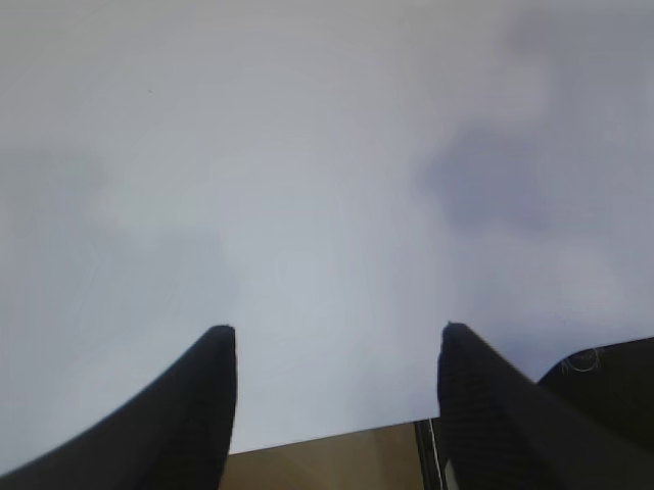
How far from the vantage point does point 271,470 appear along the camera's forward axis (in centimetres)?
34.0

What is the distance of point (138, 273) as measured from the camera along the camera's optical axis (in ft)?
1.187

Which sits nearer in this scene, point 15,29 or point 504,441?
point 504,441

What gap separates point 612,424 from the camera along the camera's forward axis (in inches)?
12.34

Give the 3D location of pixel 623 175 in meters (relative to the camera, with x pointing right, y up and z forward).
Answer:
(0.194, 0.035, 0.331)

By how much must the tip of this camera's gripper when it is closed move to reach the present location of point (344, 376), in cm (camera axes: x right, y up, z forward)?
(1.0, -6.7, 21.5)

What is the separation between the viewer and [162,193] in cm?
36.7

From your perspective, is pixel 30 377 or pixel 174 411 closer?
pixel 174 411

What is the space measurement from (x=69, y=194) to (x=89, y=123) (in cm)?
5.6

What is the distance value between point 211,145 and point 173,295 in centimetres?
11.1

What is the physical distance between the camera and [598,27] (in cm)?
34.6

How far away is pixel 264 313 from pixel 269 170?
0.101 m

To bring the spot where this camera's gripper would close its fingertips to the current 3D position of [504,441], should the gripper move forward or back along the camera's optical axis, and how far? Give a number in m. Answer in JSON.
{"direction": "back", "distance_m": 0.040}

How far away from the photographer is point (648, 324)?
12.53 inches

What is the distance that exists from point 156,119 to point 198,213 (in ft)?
0.260

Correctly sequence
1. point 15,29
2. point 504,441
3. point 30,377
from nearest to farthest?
point 504,441
point 30,377
point 15,29

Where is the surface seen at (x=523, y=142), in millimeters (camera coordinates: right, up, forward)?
(133, 58, 342)

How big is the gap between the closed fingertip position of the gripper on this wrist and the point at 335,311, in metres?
0.223

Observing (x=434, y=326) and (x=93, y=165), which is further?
(x=93, y=165)

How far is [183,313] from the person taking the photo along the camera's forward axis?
13.94 inches

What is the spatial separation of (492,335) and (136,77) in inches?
12.42

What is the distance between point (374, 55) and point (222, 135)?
124 mm

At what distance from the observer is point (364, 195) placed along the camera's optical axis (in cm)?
35.0

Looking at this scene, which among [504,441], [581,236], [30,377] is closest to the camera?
[504,441]

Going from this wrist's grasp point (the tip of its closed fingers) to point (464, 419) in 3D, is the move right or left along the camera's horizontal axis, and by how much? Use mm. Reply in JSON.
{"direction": "right", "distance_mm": 25}

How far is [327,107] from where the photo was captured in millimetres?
361

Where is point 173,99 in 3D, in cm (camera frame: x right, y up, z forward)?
(-11.4, 9.6, 37.6)
